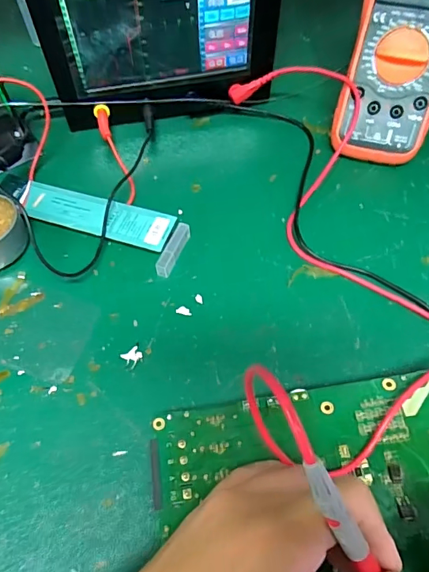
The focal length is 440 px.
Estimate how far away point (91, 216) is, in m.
0.374
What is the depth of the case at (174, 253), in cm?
35.8
